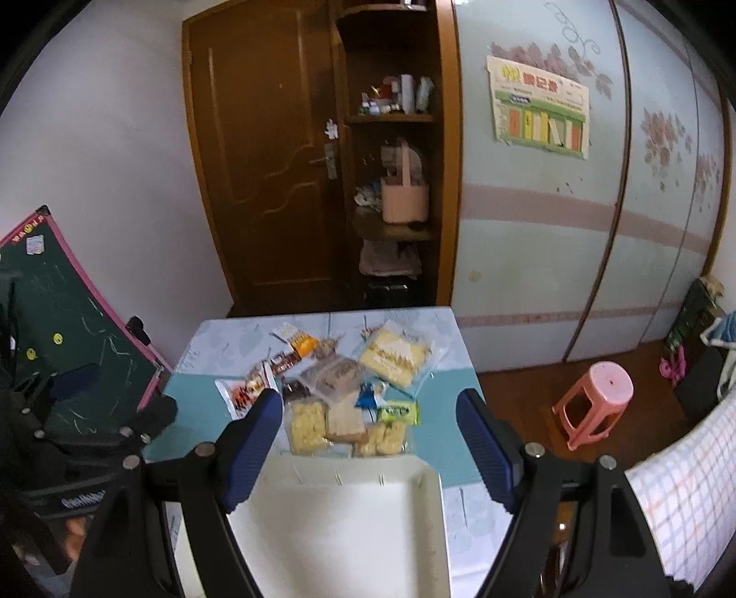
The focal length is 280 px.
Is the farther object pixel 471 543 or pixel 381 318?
pixel 381 318

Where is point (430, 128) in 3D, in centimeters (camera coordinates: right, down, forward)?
(20.5, -62.1, 76.1)

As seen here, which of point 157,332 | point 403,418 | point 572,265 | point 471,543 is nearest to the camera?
point 471,543

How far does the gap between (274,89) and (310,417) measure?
1520 millimetres

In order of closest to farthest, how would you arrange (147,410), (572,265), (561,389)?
(147,410) → (572,265) → (561,389)

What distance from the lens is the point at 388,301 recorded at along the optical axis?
52.40 inches

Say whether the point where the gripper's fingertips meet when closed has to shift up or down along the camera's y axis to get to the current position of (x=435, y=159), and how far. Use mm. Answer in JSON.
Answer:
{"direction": "up", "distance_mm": 550}

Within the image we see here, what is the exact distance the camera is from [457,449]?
1.287ft

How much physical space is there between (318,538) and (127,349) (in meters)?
0.771

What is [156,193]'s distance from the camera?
97.8 cm

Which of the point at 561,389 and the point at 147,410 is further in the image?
the point at 561,389

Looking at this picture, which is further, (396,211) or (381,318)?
(396,211)

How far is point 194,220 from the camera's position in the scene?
1.336 metres

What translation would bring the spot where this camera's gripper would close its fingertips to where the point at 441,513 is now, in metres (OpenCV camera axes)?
(0.079, 0.177, 0.116)

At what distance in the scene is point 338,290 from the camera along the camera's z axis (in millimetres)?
1798

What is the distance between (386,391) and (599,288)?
1.213m

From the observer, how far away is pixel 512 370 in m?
1.322

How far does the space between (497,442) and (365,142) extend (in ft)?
4.835

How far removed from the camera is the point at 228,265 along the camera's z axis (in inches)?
66.50

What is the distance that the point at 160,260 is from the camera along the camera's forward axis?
1080 millimetres

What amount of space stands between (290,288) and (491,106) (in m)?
1.545

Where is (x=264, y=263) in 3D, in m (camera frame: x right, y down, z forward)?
(-0.664, -0.342, 1.686)

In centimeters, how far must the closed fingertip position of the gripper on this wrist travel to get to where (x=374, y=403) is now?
33.6

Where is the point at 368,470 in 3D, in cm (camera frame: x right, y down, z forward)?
(0.0, 20.2, 33.2)

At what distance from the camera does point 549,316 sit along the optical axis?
43.81 inches

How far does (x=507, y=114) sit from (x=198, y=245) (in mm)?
1636

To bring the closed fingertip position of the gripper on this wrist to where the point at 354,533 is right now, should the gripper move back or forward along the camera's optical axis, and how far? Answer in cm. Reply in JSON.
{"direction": "forward", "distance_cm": 16.8}
